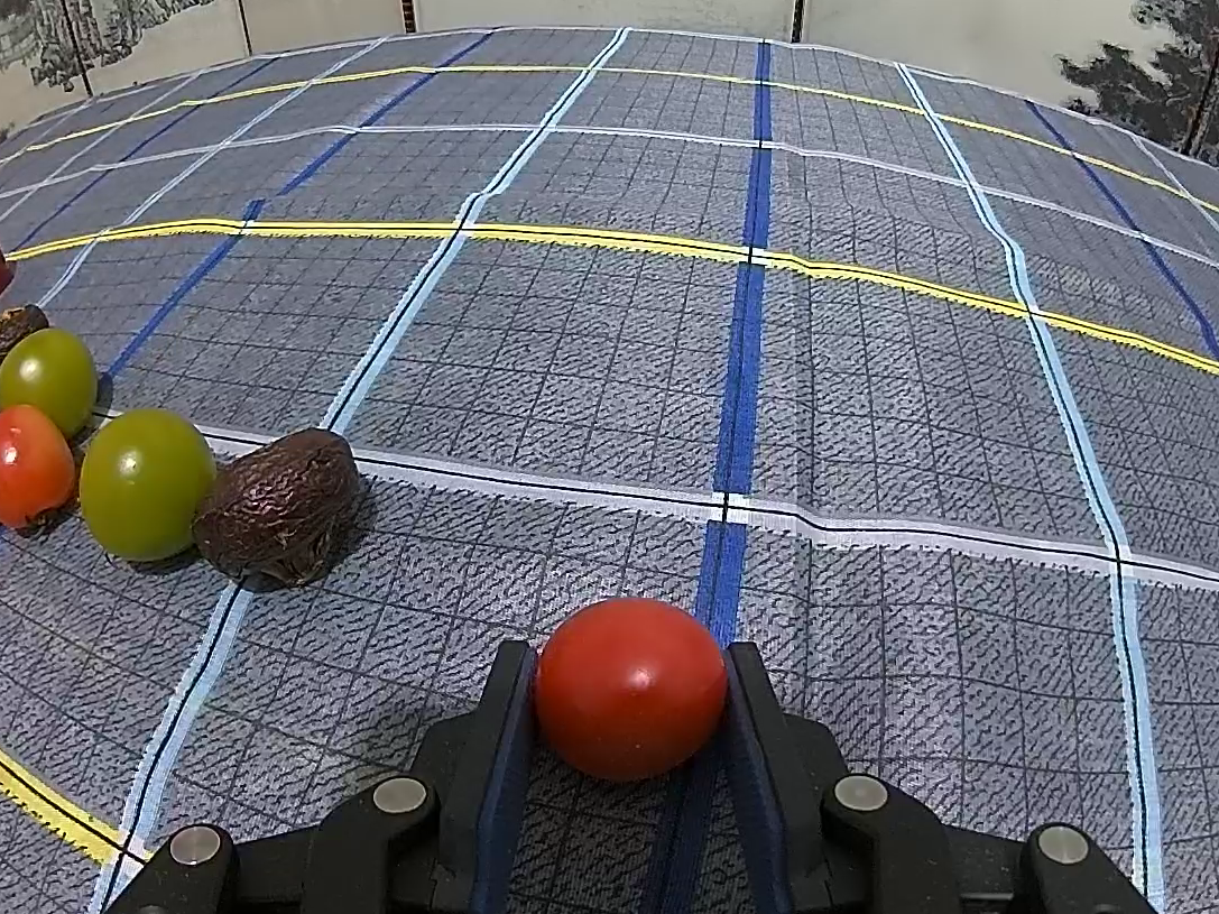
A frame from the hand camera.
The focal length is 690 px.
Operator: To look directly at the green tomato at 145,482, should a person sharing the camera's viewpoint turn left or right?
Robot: Left
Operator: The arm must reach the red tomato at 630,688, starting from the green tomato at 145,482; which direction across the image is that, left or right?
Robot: Right
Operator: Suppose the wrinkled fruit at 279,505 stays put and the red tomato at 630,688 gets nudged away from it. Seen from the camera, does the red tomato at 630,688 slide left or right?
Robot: Right
